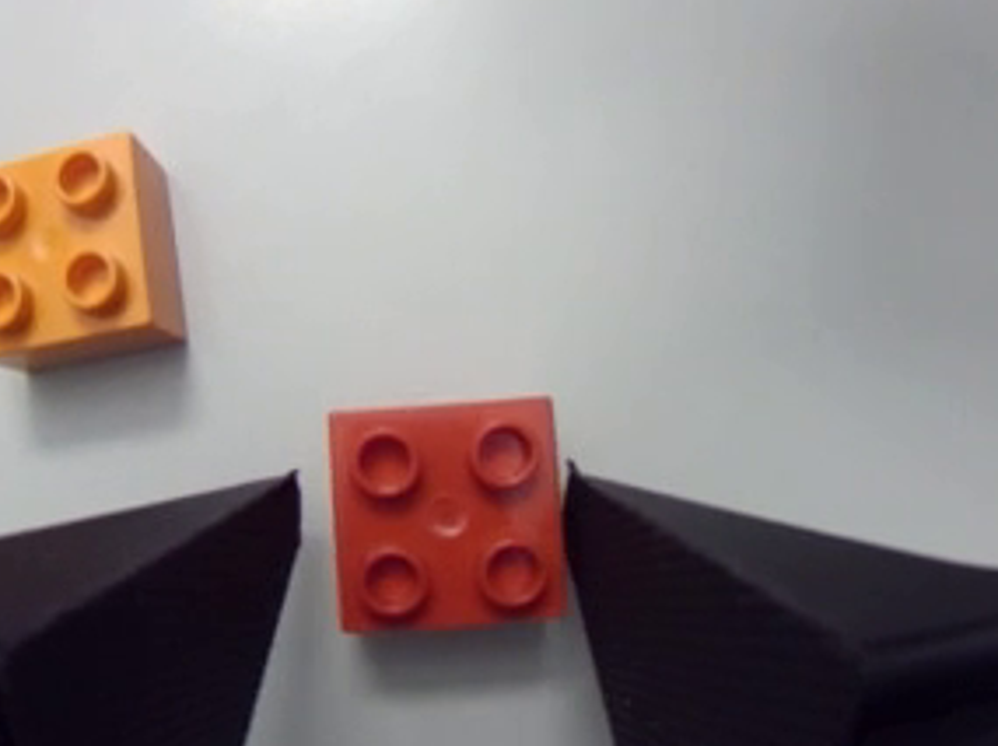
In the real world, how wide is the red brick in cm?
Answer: 3.5 centimetres
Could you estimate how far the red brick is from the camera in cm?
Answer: 11.4 centimetres
